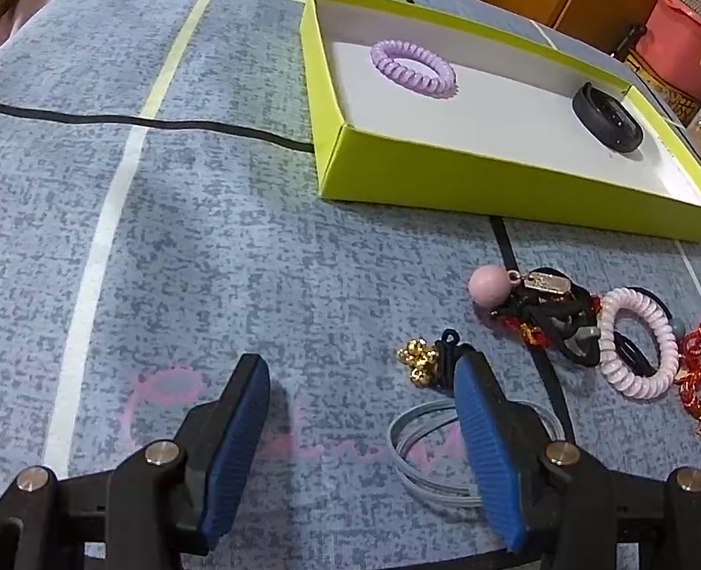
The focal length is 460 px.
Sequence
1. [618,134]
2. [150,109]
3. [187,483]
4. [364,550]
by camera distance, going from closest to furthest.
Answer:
1. [187,483]
2. [364,550]
3. [150,109]
4. [618,134]

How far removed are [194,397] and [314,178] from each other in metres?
0.099

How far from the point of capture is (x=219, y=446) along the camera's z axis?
82 millimetres

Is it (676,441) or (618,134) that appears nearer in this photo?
(676,441)

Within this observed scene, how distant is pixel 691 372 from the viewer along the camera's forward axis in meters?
0.171

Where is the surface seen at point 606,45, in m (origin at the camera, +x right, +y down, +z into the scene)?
(0.691, -0.631, 0.964)

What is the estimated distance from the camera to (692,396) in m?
0.164

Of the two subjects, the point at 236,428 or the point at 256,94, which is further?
the point at 256,94

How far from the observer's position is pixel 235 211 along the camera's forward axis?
0.516ft

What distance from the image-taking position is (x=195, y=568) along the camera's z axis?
0.302ft

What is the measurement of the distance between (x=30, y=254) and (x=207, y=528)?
0.357 ft

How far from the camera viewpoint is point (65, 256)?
12.6 centimetres

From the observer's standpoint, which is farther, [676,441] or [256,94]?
[256,94]

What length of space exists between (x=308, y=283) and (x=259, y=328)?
0.93 inches

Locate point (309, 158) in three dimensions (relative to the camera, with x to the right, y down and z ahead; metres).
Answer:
(-0.017, -0.052, 0.185)

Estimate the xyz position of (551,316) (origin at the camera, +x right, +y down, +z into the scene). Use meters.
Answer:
(0.068, 0.012, 0.145)

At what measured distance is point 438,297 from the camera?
163mm

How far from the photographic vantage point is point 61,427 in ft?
0.327

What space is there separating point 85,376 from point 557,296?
5.94 inches

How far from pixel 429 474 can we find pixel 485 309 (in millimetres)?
68

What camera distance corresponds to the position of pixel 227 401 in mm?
97

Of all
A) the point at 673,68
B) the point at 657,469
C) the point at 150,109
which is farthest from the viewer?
the point at 673,68

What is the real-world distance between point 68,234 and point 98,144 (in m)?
0.046
